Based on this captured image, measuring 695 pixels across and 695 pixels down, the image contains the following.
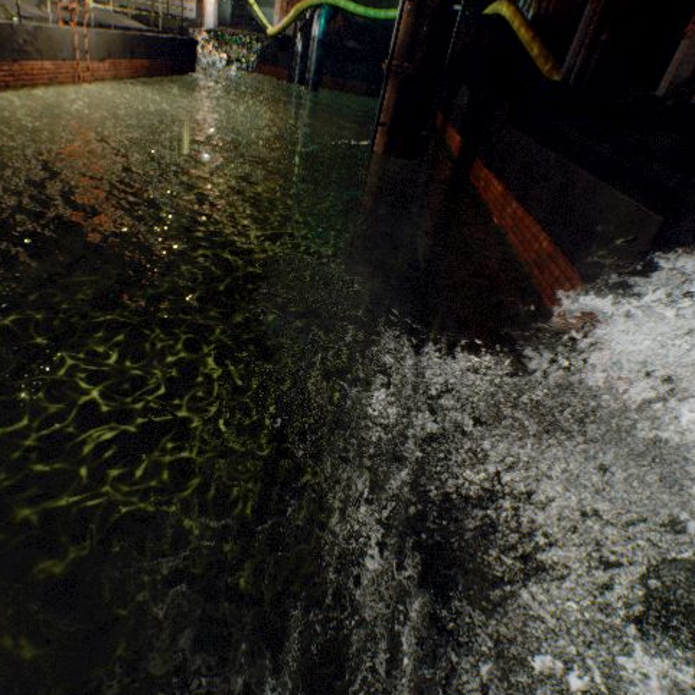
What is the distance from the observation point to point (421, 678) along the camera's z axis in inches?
190

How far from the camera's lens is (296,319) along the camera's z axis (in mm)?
11434

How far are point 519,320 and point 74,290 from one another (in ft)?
31.4

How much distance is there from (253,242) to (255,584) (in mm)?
11658

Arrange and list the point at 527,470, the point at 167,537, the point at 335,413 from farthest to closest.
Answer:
the point at 335,413, the point at 167,537, the point at 527,470

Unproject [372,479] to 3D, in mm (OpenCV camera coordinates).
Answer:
(351, 1978, 7102)

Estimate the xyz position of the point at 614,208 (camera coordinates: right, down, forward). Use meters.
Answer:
(2.06, -1.09, 3.74)

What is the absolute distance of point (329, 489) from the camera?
7.04 m

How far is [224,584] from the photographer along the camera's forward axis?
18.8ft

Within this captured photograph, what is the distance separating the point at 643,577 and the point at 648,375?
3.88 feet

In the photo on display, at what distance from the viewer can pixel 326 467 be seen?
7.40 metres

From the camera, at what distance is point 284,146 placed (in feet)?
78.5

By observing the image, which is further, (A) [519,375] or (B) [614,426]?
(A) [519,375]

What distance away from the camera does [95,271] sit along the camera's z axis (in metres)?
11.0

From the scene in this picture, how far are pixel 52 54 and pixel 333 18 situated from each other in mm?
14934

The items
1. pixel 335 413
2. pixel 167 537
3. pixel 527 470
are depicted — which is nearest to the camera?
pixel 527 470

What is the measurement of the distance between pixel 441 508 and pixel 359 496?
3.94ft

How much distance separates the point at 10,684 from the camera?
4.59 m

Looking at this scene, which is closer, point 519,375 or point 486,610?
point 519,375

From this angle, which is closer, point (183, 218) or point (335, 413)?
point (335, 413)

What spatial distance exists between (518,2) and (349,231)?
426 inches

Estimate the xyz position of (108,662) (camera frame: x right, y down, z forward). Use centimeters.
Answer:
(-260, 340, 493)

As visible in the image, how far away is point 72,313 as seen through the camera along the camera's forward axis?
946cm
